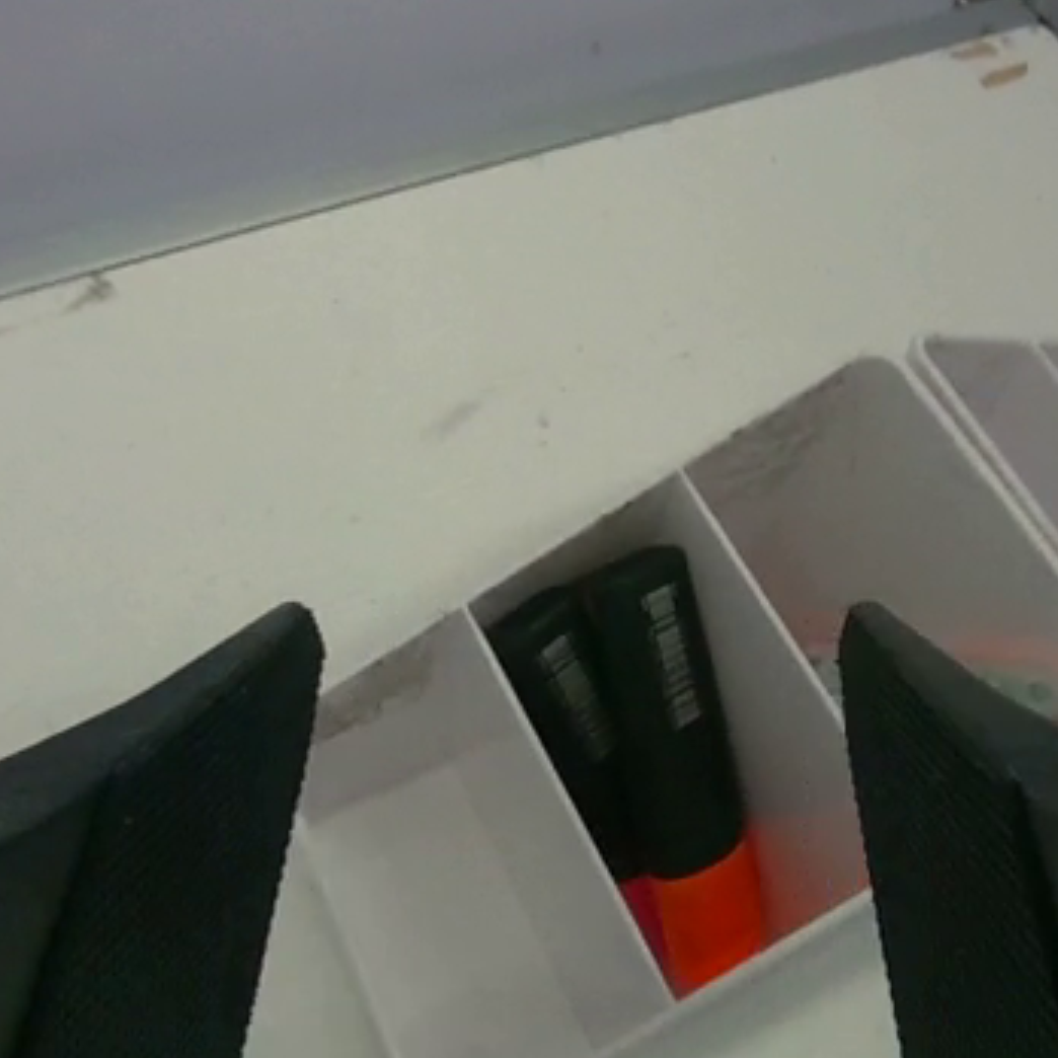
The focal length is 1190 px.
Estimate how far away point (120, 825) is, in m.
0.091
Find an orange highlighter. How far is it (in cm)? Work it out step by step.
Pixel: (679, 770)
Endpoints: (631, 555), (723, 974)
Size in pixels = √((723 − 631)² + (974 − 555)²) = 429 px
Actual size ≈ 9.9 cm
Distance from the camera = focal length × actual size / size in pixels = 1190 × 9.9 / 429 = 27.5 cm
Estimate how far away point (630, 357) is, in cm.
41.8
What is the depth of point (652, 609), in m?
0.257
